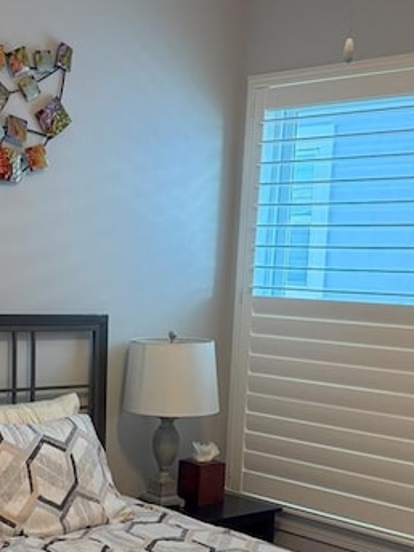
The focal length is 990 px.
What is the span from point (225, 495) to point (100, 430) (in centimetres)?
60

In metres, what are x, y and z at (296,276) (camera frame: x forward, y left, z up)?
(3.90, -0.34, -0.01)

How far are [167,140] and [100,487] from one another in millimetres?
1467

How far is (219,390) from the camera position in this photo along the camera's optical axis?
4120 millimetres

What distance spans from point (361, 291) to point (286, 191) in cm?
55

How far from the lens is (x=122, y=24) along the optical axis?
12.2 feet

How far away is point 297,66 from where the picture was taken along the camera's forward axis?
155 inches

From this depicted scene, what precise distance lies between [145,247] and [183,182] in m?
0.32

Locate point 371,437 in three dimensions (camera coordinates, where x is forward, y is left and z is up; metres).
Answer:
(3.60, -0.60, -0.59)

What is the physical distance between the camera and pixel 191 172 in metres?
4.00

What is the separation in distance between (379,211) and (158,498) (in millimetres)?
1315

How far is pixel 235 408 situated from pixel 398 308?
880 millimetres

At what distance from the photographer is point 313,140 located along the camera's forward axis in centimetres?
387

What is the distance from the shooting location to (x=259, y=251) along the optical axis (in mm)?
4059

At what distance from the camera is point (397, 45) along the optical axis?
3.62 m

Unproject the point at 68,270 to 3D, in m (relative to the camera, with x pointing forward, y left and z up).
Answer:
(3.57, 0.50, 0.02)

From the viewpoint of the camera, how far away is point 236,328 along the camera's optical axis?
4.12m

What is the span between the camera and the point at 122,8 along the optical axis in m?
3.73
